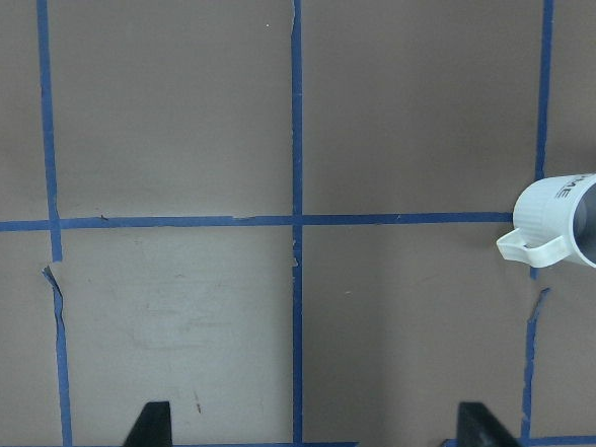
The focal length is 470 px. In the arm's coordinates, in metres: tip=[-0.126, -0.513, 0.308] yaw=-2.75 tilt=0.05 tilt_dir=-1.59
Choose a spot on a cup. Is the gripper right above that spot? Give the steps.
Cup: at (553, 215)
Going straight down, the gripper lands at: (282, 282)
Error right in the image ≈ 0.228 m
Error up in the image ≈ 0.062 m
Image right, in the arm's axes = (cos(yaw), sin(yaw)) = (cos(-2.75), sin(-2.75)) = (-0.924, -0.382)
Image up, in the arm's axes = (-sin(yaw), cos(yaw)) = (0.382, -0.924)
Move = error right × image right + error up × image up = 0.228 × (-0.924, -0.382) + 0.062 × (0.382, -0.924) = (-0.187, -0.144) m
Target = tip + move = (-0.126, -0.513) + (-0.187, -0.144) = (-0.313, -0.657) m
Distance to move = √((-0.187)² + (-0.144)²) = 0.236 m
Lined up (within 0.02 m)? 0.236 ≥ 0.02, so no
